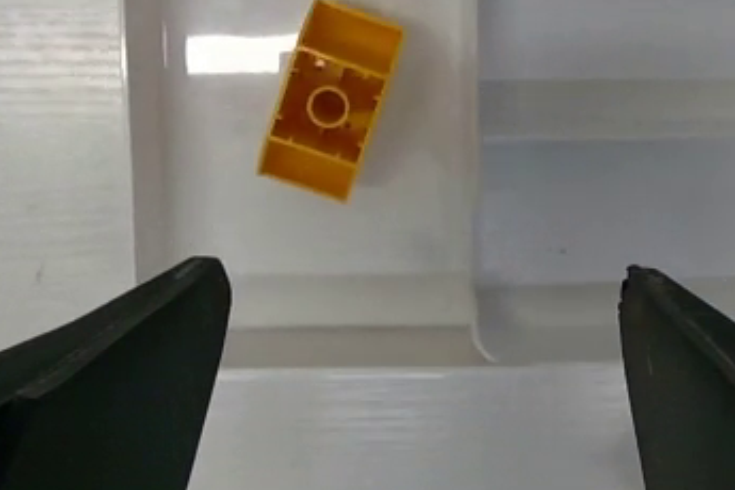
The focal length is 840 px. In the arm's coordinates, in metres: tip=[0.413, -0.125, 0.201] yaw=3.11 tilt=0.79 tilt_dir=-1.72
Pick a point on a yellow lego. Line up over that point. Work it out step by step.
Yellow lego: at (344, 62)
Where the gripper would land: (381, 185)
Error right in the image ~ -0.013 m
Error up in the image ~ 0.045 m
Image right, in the arm's axes = (cos(yaw), sin(yaw)) = (cos(3.11), sin(3.11)) = (-1.000, 0.032)
Image up, in the arm's axes = (-sin(yaw), cos(yaw)) = (-0.032, -1.000)
Move = error right * image right + error up * image up = -0.013 * (-1.000, 0.032) + 0.045 * (-0.032, -1.000) = (0.012, -0.045) m
Goal = tip + move = (0.413, -0.125) + (0.012, -0.045) = (0.425, -0.170) m
Distance to move = sqrt(0.012**2 + (-0.045)**2) = 0.047 m
Lined up to begin with (within 0.02 m)? 0.047 >= 0.02, so no
